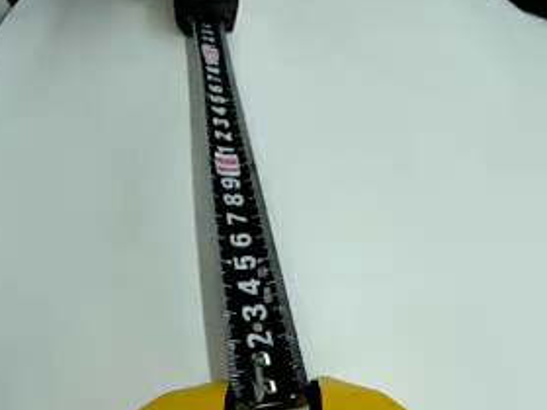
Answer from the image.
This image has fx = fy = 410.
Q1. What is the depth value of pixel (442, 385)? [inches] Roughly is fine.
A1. 5 in

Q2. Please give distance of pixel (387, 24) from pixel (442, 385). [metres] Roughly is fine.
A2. 0.28 m

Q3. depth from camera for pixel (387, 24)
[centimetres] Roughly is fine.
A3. 31 cm

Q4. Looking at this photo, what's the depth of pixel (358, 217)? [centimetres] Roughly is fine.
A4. 18 cm

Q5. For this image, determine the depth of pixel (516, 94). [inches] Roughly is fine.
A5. 10 in

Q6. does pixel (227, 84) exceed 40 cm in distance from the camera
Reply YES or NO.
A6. NO

